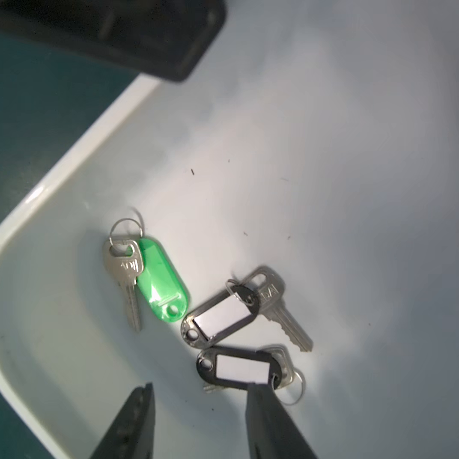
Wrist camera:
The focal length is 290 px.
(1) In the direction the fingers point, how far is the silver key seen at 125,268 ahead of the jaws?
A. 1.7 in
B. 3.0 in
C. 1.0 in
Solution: B
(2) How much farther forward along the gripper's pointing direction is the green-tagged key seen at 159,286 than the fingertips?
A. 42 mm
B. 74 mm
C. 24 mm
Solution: B
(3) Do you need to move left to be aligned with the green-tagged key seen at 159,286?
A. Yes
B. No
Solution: A
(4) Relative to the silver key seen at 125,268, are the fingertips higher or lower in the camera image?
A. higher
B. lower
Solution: B
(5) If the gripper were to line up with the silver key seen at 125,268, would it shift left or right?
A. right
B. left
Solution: B
